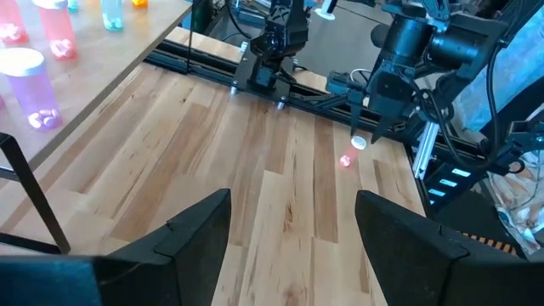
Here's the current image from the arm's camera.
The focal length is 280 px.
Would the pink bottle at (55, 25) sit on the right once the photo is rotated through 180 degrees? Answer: yes
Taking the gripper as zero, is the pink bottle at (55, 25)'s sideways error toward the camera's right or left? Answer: left
